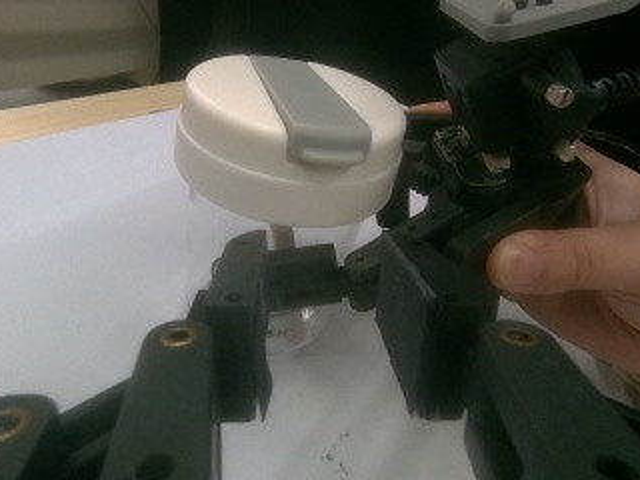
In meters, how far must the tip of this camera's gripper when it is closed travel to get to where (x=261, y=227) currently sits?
0.029

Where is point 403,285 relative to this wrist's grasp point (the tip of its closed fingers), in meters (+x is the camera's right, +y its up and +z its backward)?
(0.017, -0.001, 0.026)

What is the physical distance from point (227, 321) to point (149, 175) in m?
0.257

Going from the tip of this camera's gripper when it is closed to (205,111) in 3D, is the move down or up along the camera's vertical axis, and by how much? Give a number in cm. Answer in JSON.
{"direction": "up", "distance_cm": 4.6}

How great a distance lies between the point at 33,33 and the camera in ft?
4.126

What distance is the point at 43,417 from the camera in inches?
2.10

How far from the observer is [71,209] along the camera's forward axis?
0.824 feet

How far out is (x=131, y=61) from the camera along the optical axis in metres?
1.594

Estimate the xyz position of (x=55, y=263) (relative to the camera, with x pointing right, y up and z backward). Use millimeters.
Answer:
(-139, -12, -216)

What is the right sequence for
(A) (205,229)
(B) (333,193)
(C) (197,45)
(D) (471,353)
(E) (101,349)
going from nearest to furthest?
1. (D) (471,353)
2. (B) (333,193)
3. (A) (205,229)
4. (E) (101,349)
5. (C) (197,45)

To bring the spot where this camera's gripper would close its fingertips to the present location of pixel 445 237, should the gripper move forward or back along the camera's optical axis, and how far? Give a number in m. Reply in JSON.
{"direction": "forward", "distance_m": 0.033}

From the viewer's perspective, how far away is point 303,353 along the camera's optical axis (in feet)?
0.688

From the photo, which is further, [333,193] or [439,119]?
[439,119]

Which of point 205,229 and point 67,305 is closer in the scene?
point 205,229

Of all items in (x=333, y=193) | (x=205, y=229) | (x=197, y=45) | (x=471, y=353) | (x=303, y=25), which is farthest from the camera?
(x=197, y=45)

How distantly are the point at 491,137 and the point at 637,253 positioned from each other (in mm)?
56

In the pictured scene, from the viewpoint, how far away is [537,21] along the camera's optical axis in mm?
121

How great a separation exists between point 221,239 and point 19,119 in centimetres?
32.8

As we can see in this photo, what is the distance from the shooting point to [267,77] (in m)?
0.152

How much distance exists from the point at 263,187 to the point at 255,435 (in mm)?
103

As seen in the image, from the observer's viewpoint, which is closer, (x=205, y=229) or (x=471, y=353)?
(x=471, y=353)

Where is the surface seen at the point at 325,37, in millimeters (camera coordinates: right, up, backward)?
(10, 477, -1022)

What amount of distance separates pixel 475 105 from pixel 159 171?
9.25 inches

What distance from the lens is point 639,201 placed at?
0.532ft

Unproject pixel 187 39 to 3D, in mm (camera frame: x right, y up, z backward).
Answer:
(-457, 689, -1448)

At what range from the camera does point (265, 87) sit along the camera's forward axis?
14.6 centimetres

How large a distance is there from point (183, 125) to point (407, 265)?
3.54 inches
